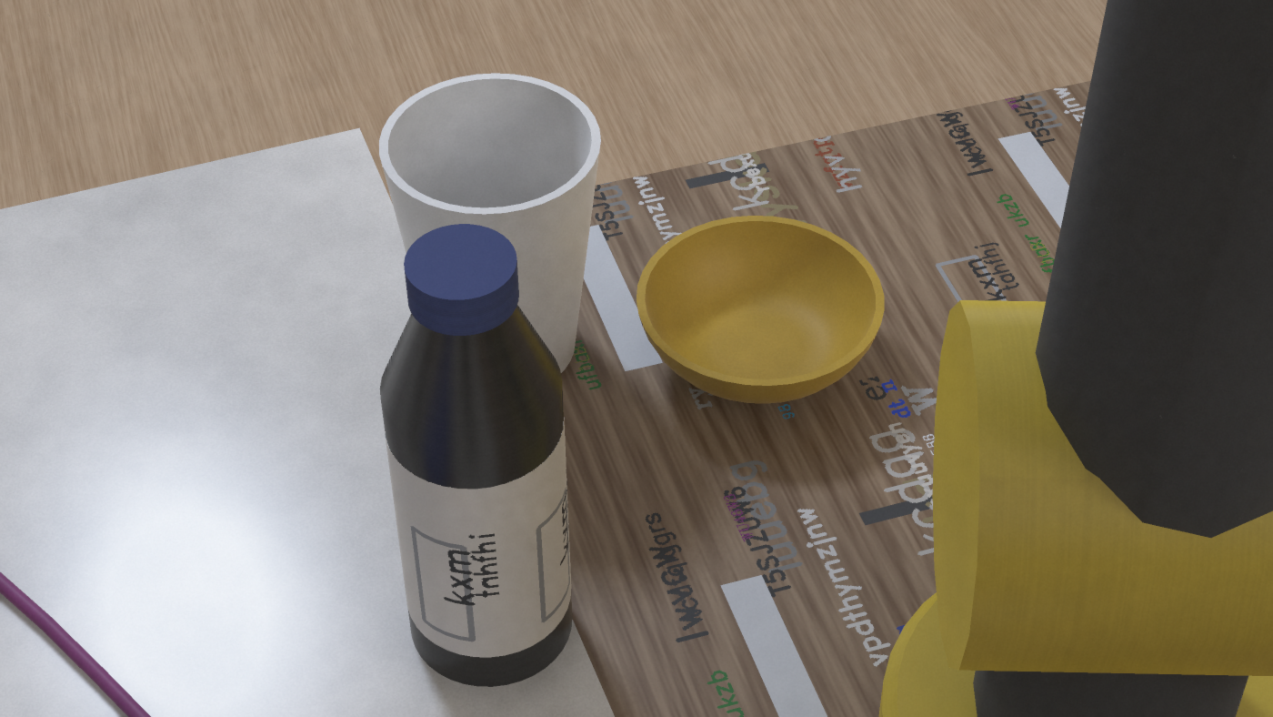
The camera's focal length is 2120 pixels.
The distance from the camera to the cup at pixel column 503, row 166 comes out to 738 mm.
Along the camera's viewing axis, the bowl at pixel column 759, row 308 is 769 mm out.
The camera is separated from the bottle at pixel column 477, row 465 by 582 mm.
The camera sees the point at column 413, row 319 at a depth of 574 mm.
